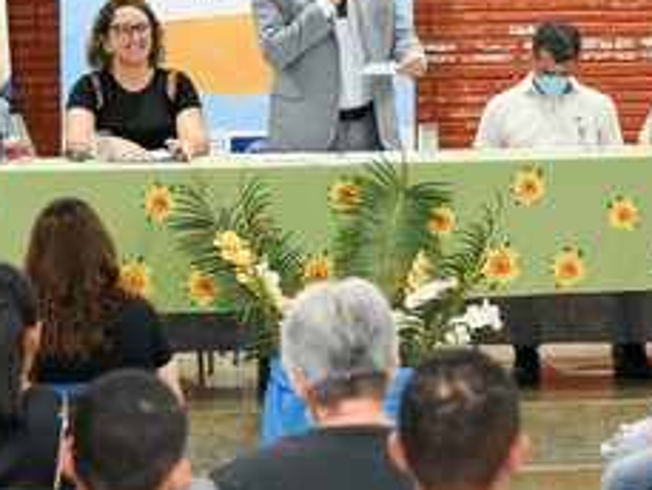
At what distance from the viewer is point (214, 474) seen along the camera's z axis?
4370 millimetres

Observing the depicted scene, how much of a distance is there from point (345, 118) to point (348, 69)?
0.16 m

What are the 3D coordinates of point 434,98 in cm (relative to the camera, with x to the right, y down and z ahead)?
(44, -60, 1117)

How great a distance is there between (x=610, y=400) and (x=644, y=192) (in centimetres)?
69

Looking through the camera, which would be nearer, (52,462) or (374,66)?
(52,462)

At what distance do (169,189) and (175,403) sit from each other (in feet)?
13.9

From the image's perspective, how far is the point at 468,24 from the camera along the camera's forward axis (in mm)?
11164

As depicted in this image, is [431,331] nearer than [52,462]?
No

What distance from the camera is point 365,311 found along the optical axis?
14.7 feet

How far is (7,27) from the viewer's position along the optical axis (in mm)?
10698

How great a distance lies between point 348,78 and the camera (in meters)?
8.92

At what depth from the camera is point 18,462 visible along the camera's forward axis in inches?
204

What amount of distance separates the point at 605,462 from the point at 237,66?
8.94 feet

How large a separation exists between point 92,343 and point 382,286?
2042 mm

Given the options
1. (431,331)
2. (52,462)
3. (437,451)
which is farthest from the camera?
(431,331)

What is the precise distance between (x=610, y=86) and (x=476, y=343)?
113 inches

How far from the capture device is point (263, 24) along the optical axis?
349 inches

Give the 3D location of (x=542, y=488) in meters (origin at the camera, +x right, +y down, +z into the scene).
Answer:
(0.65, 0.73, 8.28)

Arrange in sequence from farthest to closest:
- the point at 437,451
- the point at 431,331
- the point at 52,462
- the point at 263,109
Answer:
the point at 263,109, the point at 431,331, the point at 52,462, the point at 437,451

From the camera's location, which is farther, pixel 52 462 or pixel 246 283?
pixel 246 283

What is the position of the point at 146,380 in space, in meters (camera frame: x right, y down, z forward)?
(-0.25, 0.19, 3.89)

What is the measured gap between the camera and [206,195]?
8.16 meters

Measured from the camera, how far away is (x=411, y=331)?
758cm
